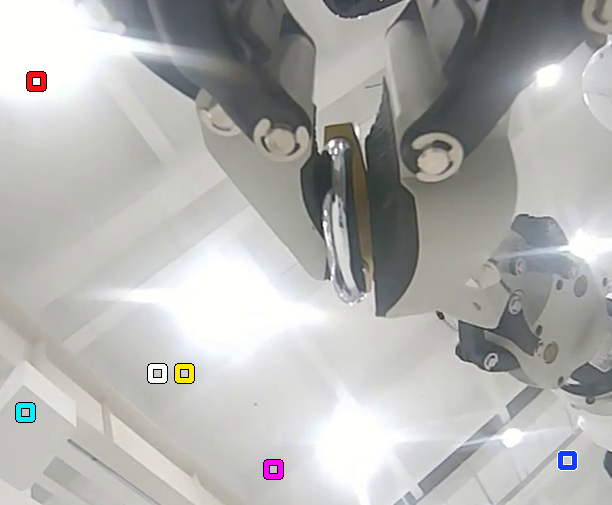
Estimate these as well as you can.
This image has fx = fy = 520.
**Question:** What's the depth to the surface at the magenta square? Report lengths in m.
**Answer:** 7.76 metres.

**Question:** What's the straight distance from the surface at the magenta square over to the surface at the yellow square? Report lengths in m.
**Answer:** 2.15 metres.

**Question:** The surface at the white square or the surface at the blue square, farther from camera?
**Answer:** The surface at the blue square.

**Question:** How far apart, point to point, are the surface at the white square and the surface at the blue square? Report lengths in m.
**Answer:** 7.32 metres.

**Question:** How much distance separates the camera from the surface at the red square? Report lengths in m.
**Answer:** 5.71 metres.

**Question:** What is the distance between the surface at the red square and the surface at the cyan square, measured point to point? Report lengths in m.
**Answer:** 3.49 metres.

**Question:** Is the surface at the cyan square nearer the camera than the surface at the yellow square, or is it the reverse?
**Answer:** The surface at the cyan square.

